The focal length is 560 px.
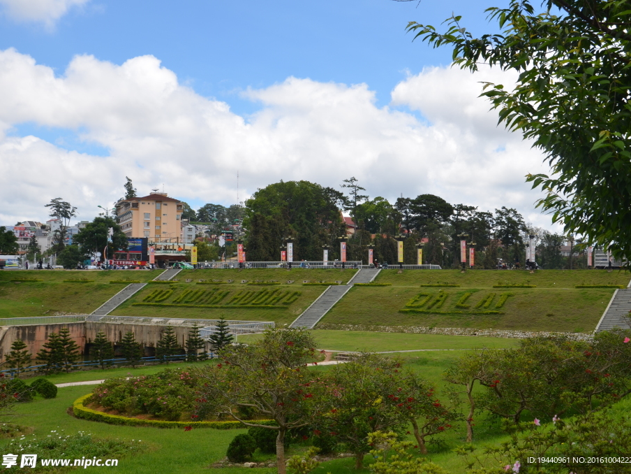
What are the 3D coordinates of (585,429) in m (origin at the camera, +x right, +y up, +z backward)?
(2.99, -2.13, -6.09)

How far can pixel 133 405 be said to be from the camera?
60.5 feet

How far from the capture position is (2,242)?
6034cm

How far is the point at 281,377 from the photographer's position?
10.2 meters

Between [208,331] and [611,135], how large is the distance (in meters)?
30.1

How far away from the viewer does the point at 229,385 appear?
10759mm

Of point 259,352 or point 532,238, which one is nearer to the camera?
point 259,352

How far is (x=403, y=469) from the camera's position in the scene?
6466 mm

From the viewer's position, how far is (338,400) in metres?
11.3

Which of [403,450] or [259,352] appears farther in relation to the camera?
[259,352]

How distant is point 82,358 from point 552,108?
124ft

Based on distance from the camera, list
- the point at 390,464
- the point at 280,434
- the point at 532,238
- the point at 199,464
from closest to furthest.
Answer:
the point at 390,464 < the point at 280,434 < the point at 199,464 < the point at 532,238

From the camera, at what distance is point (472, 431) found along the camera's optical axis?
13.6 meters

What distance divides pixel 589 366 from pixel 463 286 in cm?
3147

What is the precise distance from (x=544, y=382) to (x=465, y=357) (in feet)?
6.09

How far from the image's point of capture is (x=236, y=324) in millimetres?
35717

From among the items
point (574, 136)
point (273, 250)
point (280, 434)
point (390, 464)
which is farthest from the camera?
point (273, 250)

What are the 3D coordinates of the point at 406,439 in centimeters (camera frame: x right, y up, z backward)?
(222, -493, -1350)

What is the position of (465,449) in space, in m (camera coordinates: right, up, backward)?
(2.01, -2.84, -7.40)

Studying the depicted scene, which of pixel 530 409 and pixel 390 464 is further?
pixel 530 409

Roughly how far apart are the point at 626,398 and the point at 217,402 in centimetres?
930

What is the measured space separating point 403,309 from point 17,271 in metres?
47.2

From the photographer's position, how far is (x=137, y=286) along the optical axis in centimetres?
5595
